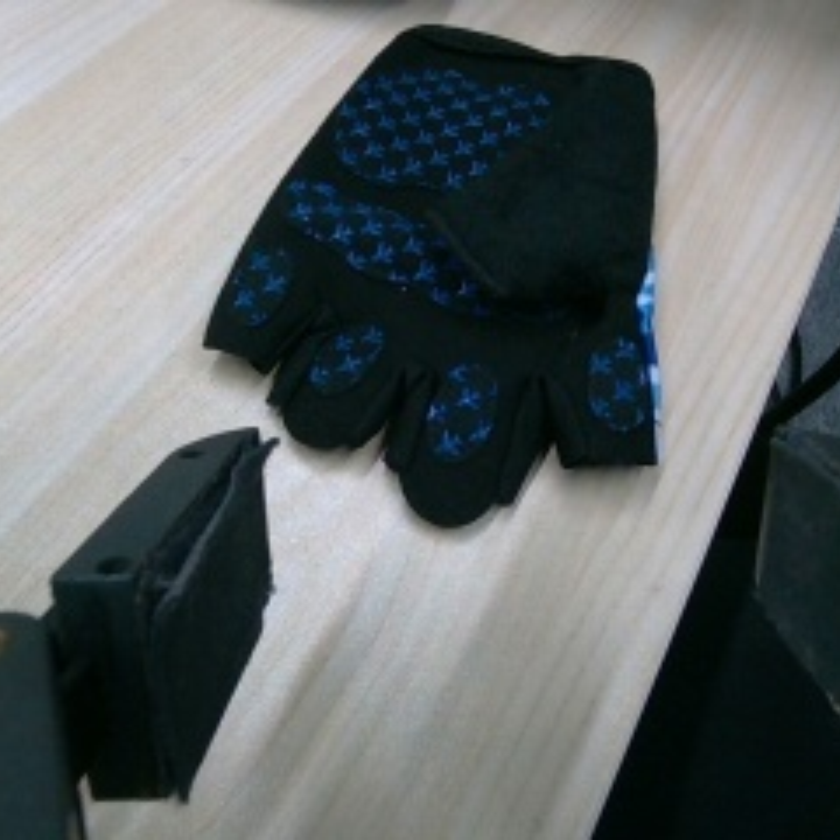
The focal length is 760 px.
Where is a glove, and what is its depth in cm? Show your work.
Location: (432, 288)
Opposite edges: (228, 278), (644, 274)
Apparent size = √((644 − 228)² + (278 − 274)²) = 416 px
Actual size ≈ 8.5 cm
Distance from the camera = focal length × actual size ÷ apparent size = 760 × 8.5 ÷ 416 = 15.5 cm
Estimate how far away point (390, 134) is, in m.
0.178
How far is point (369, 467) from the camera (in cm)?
14.5
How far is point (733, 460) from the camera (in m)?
0.151
